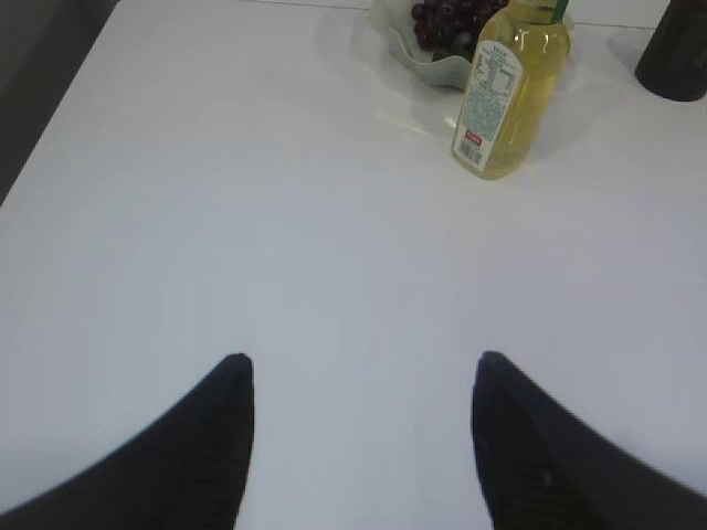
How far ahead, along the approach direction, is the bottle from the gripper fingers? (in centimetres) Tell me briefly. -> The bottle: 31.8 cm.
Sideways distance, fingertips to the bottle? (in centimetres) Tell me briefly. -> About 11.0 cm right.
